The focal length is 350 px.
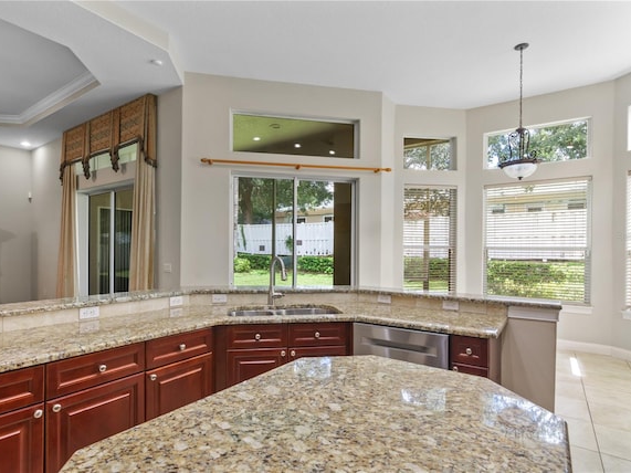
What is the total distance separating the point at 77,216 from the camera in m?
5.15

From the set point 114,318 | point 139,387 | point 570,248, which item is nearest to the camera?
point 139,387

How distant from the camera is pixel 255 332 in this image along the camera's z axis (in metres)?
2.43

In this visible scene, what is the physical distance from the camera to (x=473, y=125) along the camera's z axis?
5.28 m

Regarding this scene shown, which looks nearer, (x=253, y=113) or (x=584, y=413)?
(x=584, y=413)

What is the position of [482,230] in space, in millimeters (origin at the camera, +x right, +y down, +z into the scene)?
(2454, -90, 5252)

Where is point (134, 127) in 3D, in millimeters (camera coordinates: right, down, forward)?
(-2213, -1327, 4177)

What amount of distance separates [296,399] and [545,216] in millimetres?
5100

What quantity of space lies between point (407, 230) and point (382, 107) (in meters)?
1.81

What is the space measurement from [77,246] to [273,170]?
132 inches

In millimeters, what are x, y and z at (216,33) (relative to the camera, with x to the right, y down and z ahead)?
(-928, -1886, 3215)

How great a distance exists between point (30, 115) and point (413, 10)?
5241 mm

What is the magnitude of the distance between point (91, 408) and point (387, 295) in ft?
7.14

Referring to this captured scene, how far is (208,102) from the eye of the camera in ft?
13.0

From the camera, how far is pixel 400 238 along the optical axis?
5116 millimetres

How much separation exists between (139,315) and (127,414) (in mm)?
735

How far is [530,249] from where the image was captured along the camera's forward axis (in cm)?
501

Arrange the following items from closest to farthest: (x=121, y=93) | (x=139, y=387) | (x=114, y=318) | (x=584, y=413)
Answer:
(x=139, y=387)
(x=114, y=318)
(x=584, y=413)
(x=121, y=93)

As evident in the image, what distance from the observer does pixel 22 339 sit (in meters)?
1.75

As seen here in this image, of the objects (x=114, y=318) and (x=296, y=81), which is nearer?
(x=114, y=318)

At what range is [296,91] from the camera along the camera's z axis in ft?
13.9

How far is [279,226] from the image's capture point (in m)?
4.34
